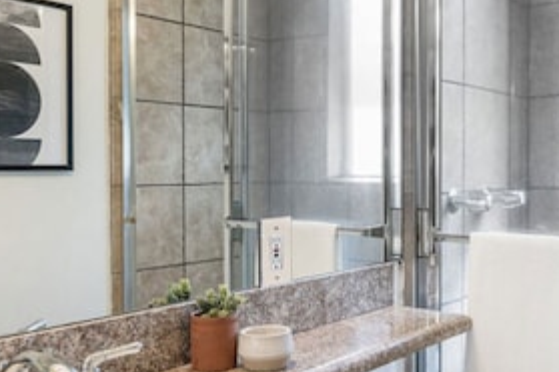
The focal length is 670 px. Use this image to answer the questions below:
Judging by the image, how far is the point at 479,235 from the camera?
1591 mm

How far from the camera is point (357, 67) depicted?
5.68 feet

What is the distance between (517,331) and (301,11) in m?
0.92

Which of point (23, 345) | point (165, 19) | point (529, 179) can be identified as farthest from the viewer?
point (529, 179)

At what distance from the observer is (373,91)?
1.74 m

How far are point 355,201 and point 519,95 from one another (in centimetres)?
49

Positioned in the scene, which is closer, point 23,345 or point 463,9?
point 23,345

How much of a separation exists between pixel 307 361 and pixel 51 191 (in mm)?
531

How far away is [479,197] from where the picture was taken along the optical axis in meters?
1.68

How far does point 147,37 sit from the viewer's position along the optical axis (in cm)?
129

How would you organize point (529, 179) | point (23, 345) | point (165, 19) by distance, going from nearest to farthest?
1. point (23, 345)
2. point (165, 19)
3. point (529, 179)

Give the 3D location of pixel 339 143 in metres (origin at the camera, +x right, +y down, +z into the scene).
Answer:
(0.16, -0.11, 1.71)

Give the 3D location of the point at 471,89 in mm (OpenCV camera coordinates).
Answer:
(504, -255, 1704)

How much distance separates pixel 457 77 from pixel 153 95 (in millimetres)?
814

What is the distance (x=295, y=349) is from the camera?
1.35 m

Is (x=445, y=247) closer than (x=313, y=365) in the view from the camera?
No

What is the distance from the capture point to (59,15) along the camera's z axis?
117 centimetres

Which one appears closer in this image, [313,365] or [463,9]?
[313,365]

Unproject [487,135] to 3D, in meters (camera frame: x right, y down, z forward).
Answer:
(0.54, -0.13, 1.68)

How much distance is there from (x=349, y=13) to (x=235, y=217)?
64cm

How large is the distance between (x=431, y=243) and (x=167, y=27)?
85 centimetres

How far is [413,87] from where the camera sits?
175 cm

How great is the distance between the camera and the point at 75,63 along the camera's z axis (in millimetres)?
1191
